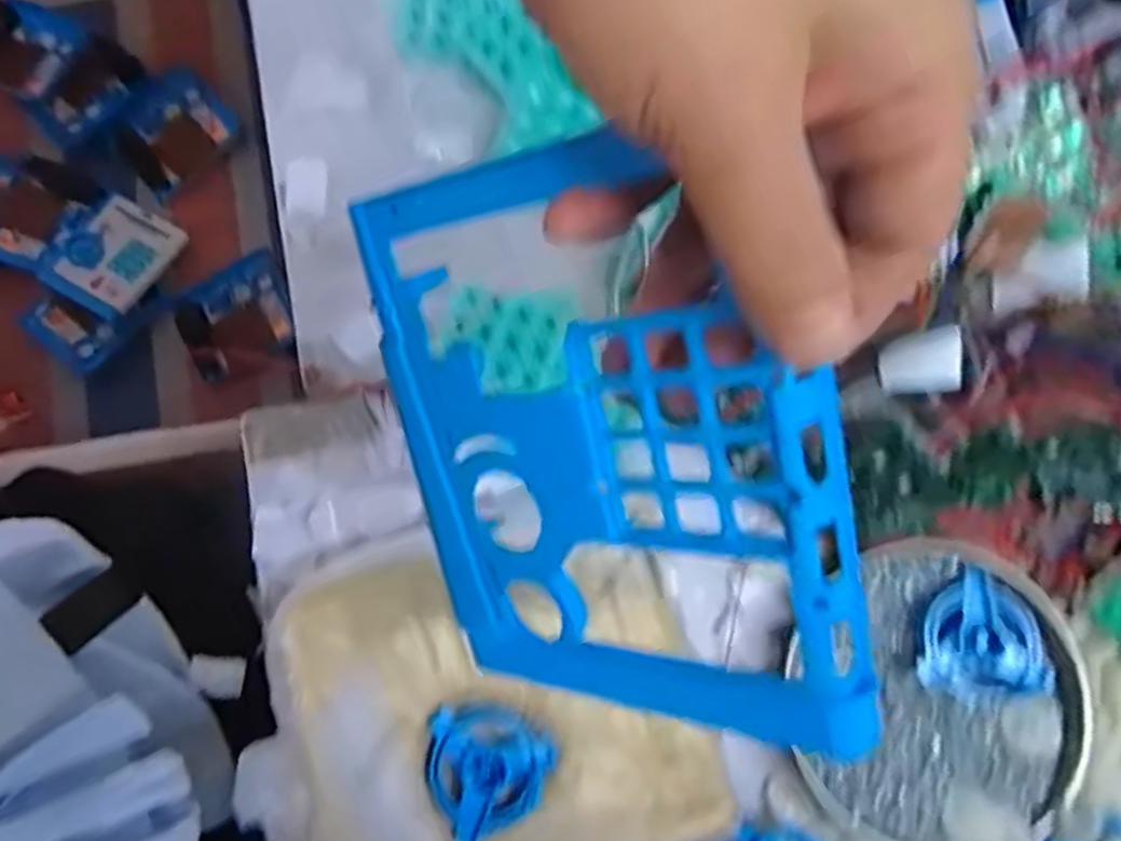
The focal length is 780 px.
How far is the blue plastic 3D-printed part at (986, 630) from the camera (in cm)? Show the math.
Edge pixels: (914, 662), (1054, 663)
Actual size: about 6.6 cm
Apparent size = sqrt((1054 - 914)^2 + (663 - 662)^2) = 140 px
Distance from the camera = focal length * actual size / apparent size = 780 * 6.6 / 140 = 36.8 cm
